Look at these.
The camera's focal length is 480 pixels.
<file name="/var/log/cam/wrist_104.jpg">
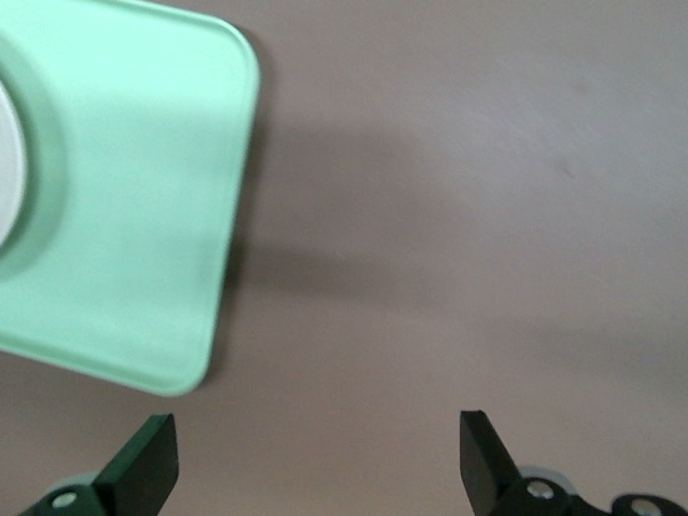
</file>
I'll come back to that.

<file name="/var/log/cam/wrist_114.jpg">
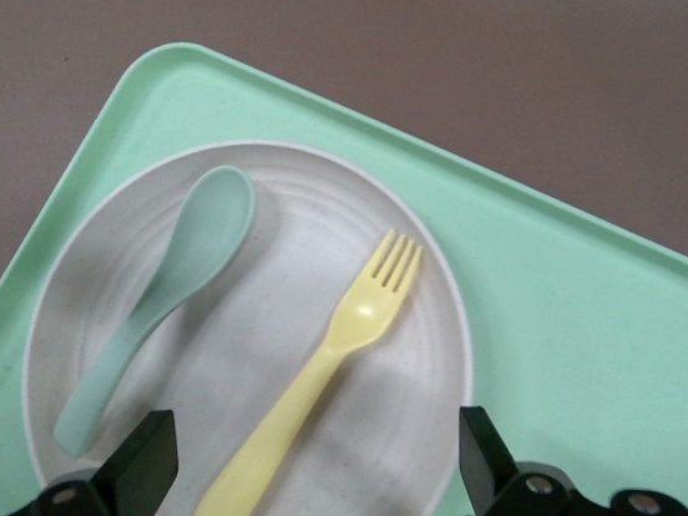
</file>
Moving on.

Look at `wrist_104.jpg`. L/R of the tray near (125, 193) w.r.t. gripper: left
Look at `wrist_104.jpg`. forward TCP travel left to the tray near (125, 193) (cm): 18
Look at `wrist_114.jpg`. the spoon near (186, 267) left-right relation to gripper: left
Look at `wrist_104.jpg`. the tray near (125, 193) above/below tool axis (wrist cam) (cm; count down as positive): -8
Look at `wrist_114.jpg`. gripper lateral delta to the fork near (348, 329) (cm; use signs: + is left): -1
